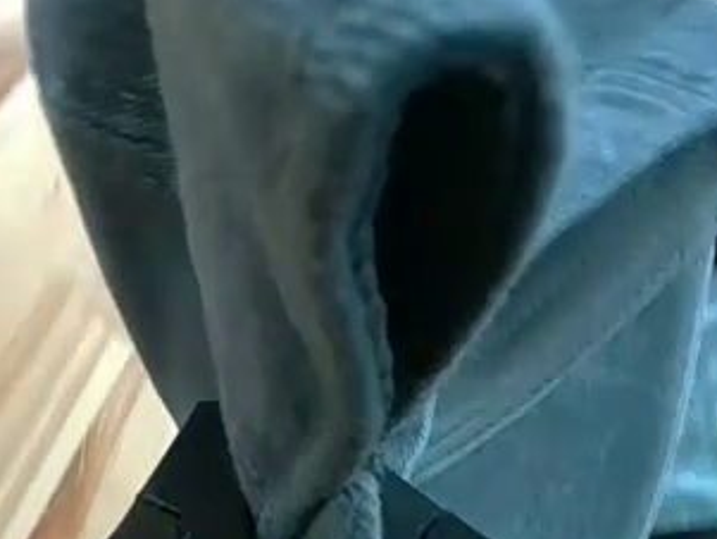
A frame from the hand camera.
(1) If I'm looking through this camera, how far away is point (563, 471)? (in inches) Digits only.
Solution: 7.1
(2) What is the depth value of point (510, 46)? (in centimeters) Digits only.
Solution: 6.6
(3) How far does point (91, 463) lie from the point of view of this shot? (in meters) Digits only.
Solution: 0.243
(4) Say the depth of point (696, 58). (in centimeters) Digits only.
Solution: 16.3
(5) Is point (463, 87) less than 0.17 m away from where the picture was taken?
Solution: yes
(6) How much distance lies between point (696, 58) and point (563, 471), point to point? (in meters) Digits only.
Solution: 0.089
